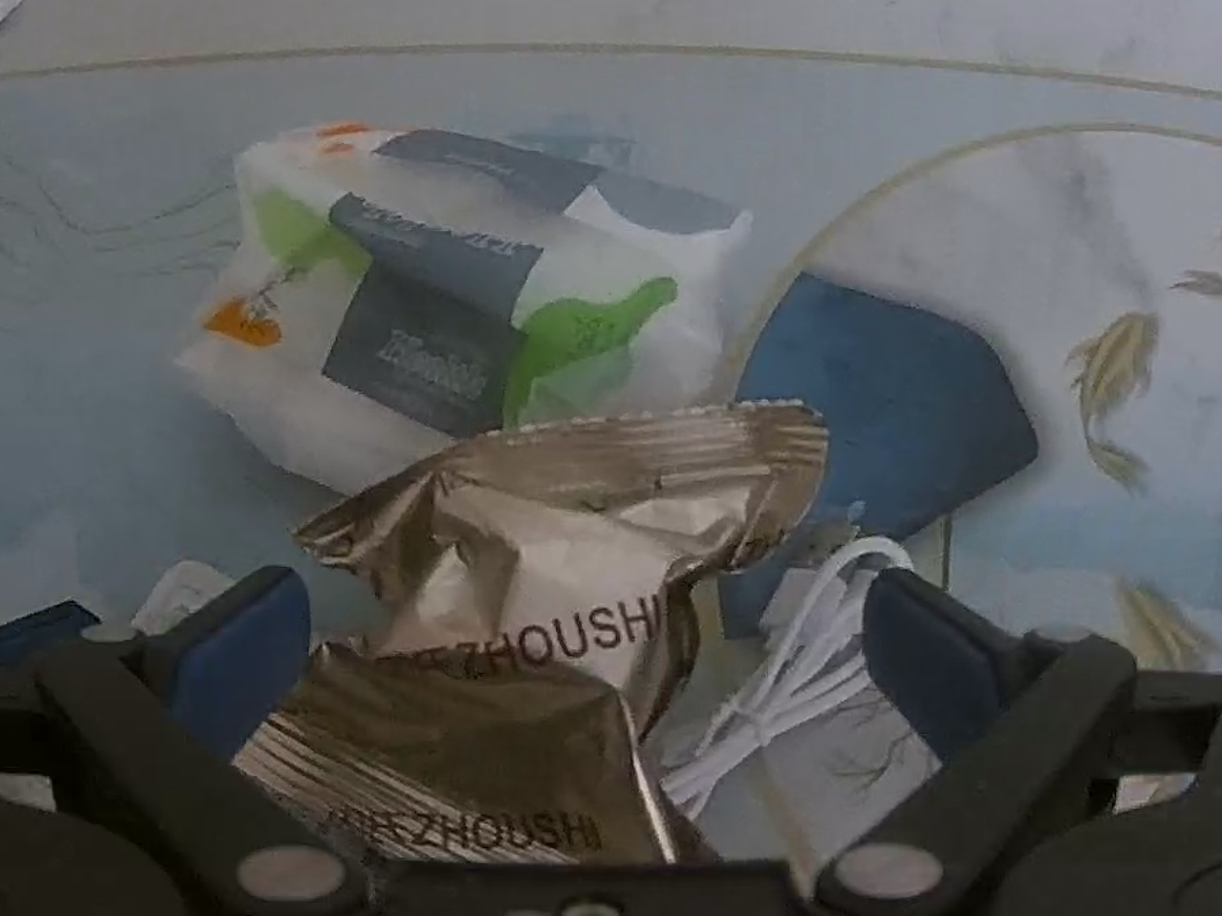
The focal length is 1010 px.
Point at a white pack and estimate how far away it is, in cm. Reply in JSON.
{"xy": [415, 291], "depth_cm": 20.7}
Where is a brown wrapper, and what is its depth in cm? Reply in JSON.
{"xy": [559, 542], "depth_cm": 15.0}
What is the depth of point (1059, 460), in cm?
21.0
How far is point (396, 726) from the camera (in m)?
0.151
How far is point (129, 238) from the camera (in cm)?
27.8
